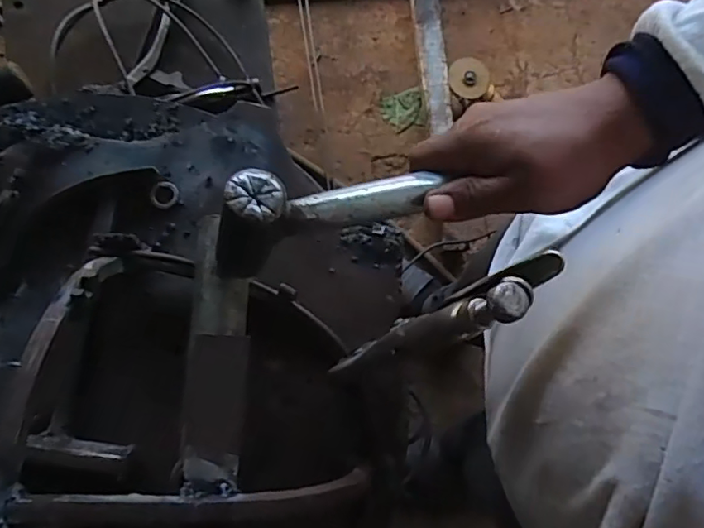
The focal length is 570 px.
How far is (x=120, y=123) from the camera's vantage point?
40.5 centimetres

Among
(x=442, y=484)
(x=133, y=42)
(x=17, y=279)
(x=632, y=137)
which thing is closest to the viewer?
(x=632, y=137)

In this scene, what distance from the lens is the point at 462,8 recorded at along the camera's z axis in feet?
4.31

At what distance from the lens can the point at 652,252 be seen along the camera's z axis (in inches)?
9.23

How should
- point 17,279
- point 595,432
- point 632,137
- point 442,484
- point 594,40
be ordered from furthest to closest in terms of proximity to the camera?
point 594,40 > point 442,484 > point 17,279 > point 632,137 > point 595,432

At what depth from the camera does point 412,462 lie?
99.6 cm

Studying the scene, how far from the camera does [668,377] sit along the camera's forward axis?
20.9 centimetres

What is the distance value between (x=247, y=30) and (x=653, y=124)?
56.3cm

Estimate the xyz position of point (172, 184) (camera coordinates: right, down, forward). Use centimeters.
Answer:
(-12.2, -5.4, 38.7)

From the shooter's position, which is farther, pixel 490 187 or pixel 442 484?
pixel 442 484

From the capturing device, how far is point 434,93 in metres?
1.25

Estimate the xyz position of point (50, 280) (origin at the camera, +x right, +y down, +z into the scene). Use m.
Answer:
(-0.199, 0.011, 0.375)

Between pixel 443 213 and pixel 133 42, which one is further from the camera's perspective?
pixel 133 42

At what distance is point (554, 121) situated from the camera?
1.018 ft

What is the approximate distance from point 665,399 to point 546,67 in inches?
49.57

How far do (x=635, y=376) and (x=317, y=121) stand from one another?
3.683 feet

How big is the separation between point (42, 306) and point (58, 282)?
0.71 inches

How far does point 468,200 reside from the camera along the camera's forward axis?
32.2 cm

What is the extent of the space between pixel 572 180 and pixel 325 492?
0.688ft

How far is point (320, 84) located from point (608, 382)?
3.786 ft

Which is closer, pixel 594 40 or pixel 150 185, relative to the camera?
pixel 150 185

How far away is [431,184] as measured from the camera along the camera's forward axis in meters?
0.33

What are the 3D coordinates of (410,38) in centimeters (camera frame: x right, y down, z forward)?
(13.6, -52.1, 131.6)
